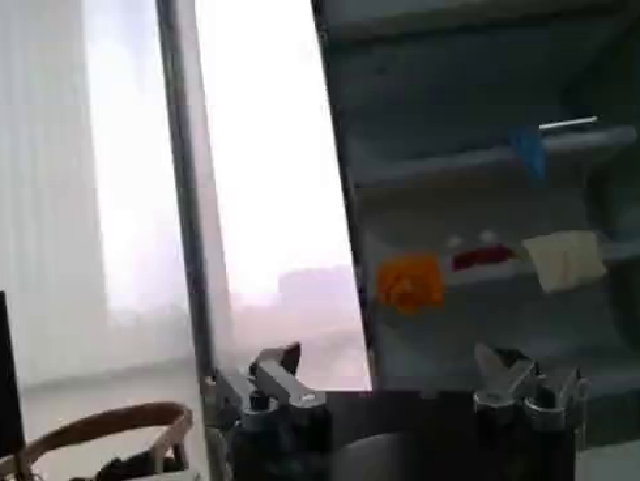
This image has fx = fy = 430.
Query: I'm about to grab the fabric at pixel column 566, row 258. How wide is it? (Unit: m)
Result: roughly 0.19 metres
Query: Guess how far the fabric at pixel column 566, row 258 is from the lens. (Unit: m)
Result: roughly 1.20 metres
